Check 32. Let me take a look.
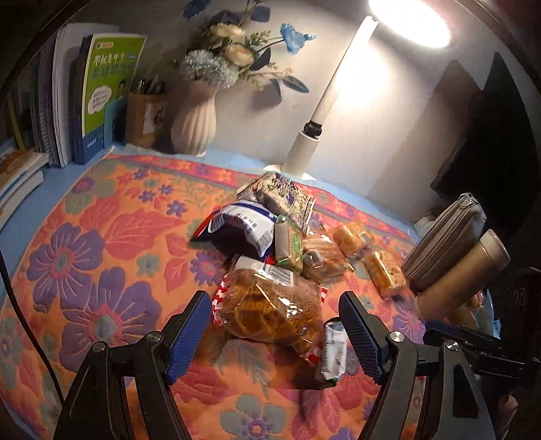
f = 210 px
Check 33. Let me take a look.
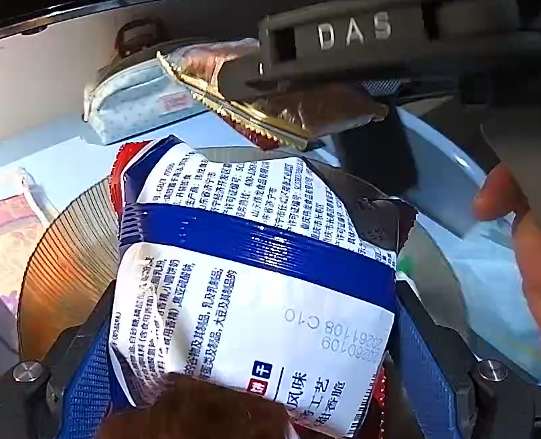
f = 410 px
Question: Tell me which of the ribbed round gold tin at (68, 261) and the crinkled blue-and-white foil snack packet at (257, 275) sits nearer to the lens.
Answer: Pretty sure it's the crinkled blue-and-white foil snack packet.

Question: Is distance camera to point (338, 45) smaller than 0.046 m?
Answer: No

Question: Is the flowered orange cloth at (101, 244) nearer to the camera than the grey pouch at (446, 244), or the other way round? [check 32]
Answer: I'd say the flowered orange cloth.

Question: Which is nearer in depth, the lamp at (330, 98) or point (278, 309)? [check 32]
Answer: Closer: point (278, 309)

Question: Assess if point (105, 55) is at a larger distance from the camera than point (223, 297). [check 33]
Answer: Yes

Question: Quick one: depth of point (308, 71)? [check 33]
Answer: Close to 0.103 m.

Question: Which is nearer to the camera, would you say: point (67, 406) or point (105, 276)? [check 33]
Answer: Point (67, 406) is closer.

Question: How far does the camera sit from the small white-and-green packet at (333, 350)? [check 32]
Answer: I'd say 0.149 m.

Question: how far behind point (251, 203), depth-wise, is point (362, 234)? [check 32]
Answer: I'd say 0.069 m.

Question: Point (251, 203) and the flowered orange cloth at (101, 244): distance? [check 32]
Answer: roughly 0.194 m

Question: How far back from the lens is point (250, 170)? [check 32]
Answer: Roughly 0.388 m.

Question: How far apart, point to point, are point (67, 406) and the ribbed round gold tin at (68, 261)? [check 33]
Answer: That's roughly 0.218 m.

